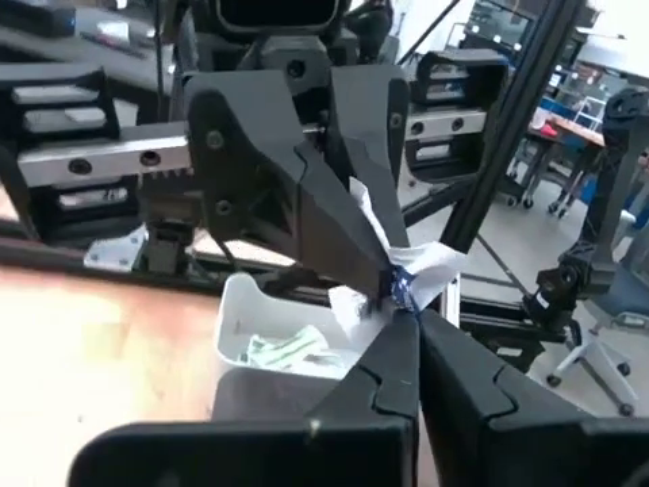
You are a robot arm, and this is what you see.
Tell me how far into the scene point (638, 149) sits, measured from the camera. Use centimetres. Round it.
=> About 59 cm from the camera.
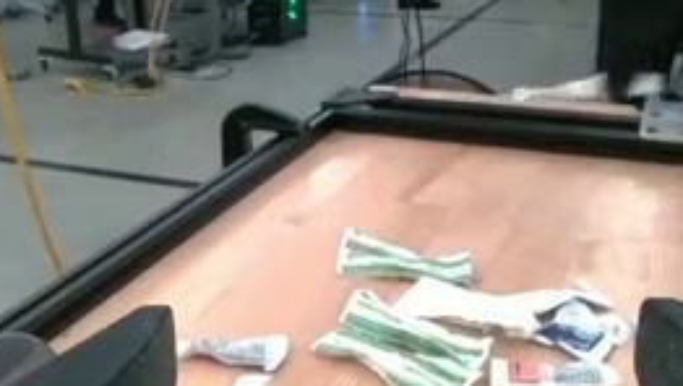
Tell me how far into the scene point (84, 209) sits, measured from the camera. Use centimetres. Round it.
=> About 277 cm from the camera.
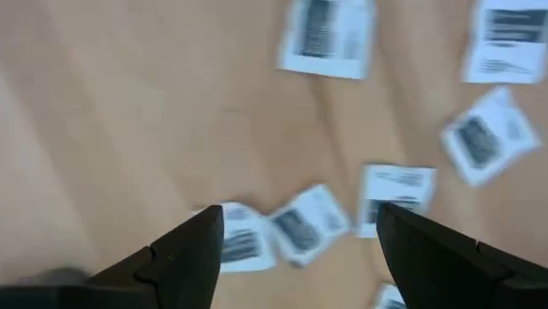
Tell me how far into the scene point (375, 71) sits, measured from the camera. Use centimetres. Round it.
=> About 21 cm from the camera.
